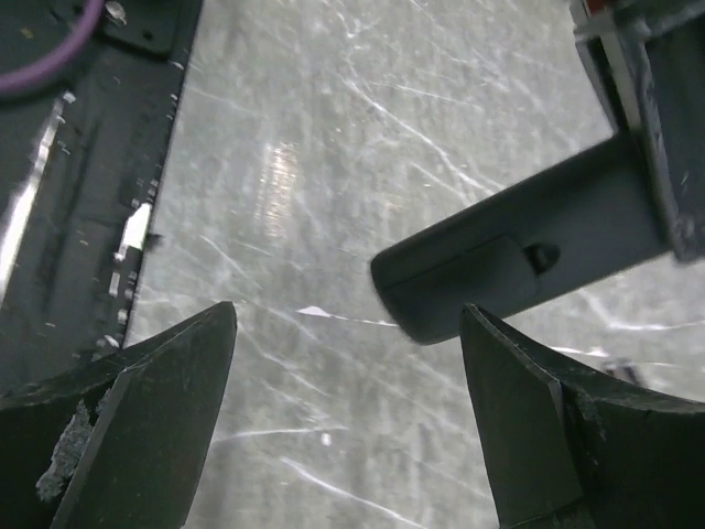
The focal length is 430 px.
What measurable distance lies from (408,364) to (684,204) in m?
0.235

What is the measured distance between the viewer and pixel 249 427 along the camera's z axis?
276mm

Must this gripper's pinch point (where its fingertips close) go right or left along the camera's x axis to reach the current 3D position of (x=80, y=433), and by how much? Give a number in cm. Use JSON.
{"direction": "left", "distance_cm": 4.0}

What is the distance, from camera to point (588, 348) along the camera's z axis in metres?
0.427

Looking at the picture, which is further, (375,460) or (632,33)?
(375,460)

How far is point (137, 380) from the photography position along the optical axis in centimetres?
8.6

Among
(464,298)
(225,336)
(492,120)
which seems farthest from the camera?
(492,120)

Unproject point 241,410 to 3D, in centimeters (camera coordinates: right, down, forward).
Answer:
(-7.6, 9.5, 27.6)

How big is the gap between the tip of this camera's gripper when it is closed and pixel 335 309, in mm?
170

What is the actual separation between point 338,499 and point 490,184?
11.73 inches

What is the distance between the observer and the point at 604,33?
0.370 feet

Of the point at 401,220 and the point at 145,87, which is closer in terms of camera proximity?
the point at 145,87

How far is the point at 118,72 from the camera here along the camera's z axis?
28.3 centimetres

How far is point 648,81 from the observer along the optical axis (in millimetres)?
110

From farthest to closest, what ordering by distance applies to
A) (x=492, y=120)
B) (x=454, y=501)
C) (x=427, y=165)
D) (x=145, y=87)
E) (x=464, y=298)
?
(x=492, y=120), (x=427, y=165), (x=454, y=501), (x=145, y=87), (x=464, y=298)

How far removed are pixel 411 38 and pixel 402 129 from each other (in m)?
0.100

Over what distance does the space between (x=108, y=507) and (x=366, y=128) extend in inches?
12.94

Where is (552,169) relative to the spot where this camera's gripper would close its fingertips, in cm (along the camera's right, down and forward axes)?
(7.2, -5.1, 0.1)

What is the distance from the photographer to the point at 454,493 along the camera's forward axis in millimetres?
330

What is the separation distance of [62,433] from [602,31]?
5.81 inches

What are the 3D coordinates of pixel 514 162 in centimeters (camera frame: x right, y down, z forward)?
(15.5, -10.0, 43.3)

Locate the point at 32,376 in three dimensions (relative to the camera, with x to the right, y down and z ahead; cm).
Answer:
(-17.8, 6.2, 23.2)

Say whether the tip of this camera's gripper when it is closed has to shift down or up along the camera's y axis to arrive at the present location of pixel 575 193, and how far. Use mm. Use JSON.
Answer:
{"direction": "up", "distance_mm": 41}

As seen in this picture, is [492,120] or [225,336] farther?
[492,120]

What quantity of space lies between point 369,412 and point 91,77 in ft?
0.957

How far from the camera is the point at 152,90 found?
291mm

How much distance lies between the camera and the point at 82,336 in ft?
0.807
